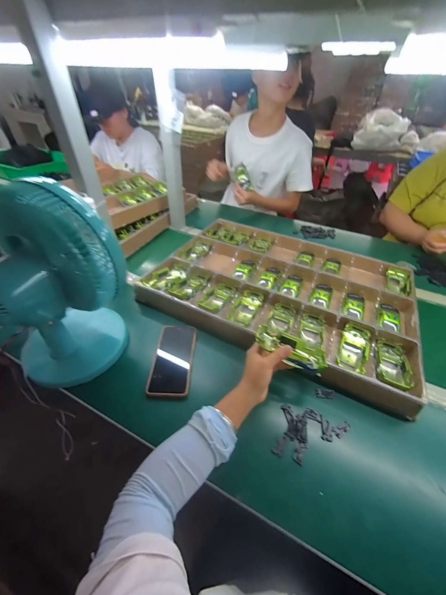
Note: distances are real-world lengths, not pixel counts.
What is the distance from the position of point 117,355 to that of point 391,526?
0.689m

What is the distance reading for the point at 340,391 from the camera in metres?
0.468

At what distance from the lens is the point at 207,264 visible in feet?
2.513

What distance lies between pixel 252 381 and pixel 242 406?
0.042 meters

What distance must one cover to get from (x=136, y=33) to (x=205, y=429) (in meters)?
0.670

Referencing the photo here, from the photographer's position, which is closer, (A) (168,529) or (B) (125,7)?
(A) (168,529)

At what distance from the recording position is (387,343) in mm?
535

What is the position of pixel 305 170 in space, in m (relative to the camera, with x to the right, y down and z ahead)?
(0.347, -0.533, 1.013)

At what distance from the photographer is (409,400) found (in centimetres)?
41.4

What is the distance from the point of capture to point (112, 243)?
0.391m

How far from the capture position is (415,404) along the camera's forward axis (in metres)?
0.412

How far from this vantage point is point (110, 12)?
390mm

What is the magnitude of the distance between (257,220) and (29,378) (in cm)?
107.8

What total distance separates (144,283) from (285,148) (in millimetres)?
820

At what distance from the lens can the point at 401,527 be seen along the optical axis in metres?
0.512

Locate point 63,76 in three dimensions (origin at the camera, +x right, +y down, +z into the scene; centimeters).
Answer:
(-29.0, -40.0, 43.8)

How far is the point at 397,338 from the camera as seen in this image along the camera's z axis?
0.531 meters

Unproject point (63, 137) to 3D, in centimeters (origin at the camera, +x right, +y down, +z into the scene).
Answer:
(-31.8, -31.9, 48.2)

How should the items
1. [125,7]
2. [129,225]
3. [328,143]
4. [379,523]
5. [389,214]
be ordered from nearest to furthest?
[125,7] < [379,523] < [129,225] < [389,214] < [328,143]

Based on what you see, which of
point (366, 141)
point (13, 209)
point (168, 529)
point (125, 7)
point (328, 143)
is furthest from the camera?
point (328, 143)

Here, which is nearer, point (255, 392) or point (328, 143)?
point (255, 392)

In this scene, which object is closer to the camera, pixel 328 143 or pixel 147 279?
pixel 147 279

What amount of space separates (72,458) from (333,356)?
105.3 centimetres
